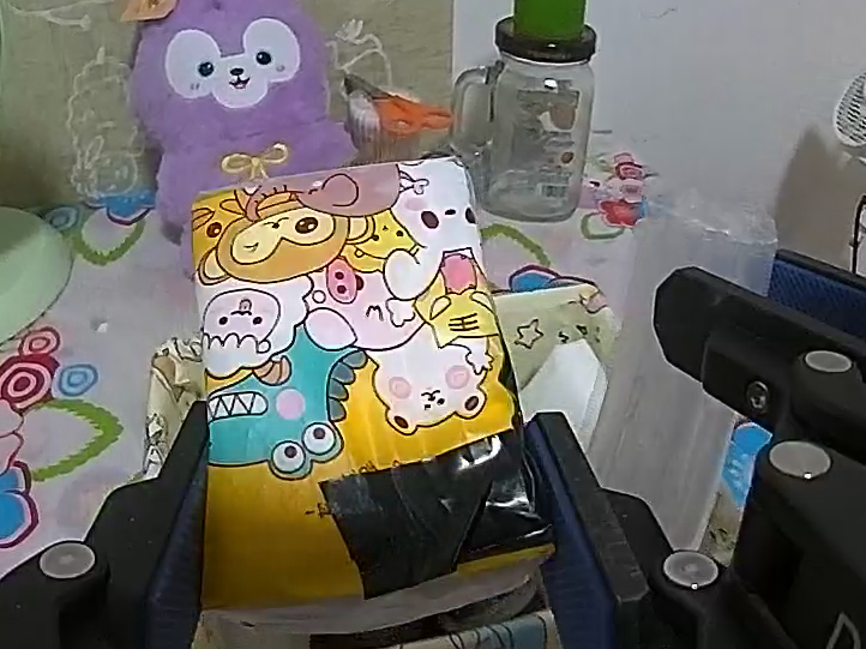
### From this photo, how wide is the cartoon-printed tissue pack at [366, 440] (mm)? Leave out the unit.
44

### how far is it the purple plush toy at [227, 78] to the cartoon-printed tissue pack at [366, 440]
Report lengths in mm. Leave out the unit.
398

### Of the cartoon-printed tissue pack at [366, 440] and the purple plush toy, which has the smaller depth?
cartoon-printed tissue pack

